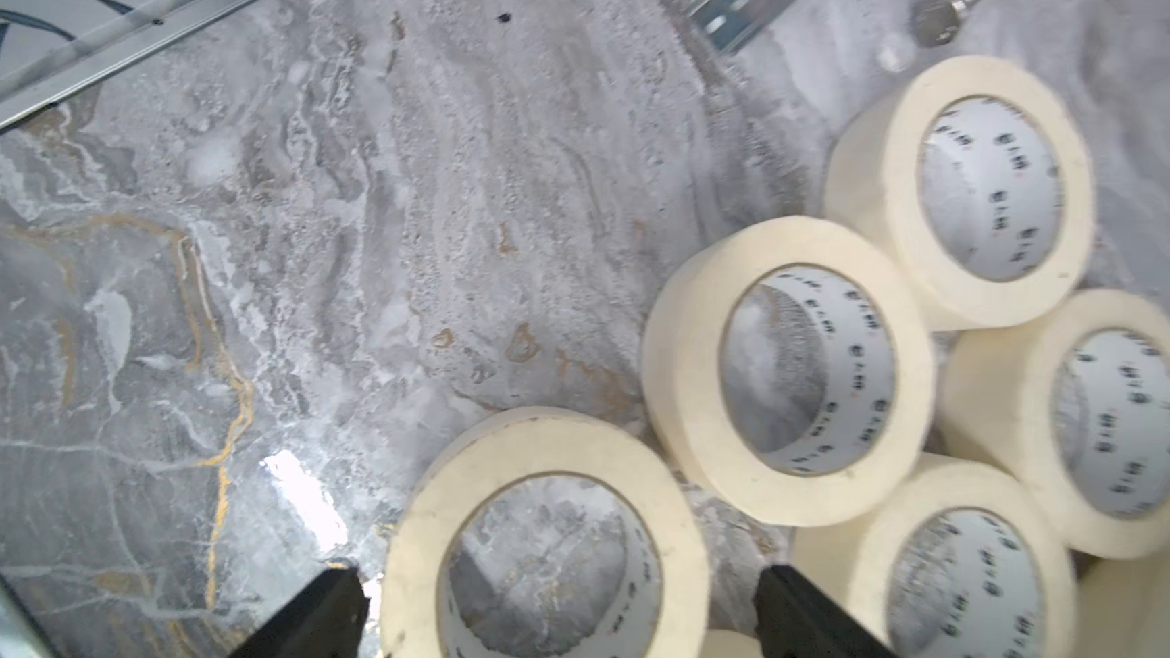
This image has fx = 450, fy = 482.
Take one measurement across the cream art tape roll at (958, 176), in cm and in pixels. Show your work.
Real size ~ 11.8 cm
Edge pixels: (885, 97), (1068, 291)
Size in pixels = sqrt((1068 - 885)**2 + (291 - 97)**2) = 267 px
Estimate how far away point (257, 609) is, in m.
0.171
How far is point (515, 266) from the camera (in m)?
0.198
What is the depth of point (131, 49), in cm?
17.6
